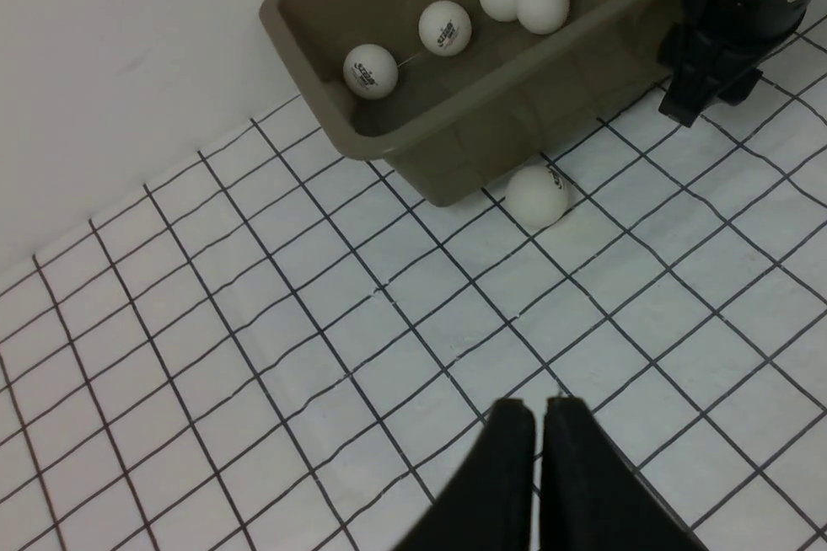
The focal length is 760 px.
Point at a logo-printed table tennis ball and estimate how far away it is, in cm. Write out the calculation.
Pixel: (443, 20)
Endpoints: (445, 1), (445, 56)
Size in pixels = 56 - 1 = 55 px
Physical size: about 3.8 cm
Depth = focal length * physical size / size in pixels = 760 * 3.8 / 55 = 52.5 cm
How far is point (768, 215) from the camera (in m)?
0.461
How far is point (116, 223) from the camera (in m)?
0.574
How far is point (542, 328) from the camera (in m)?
0.454
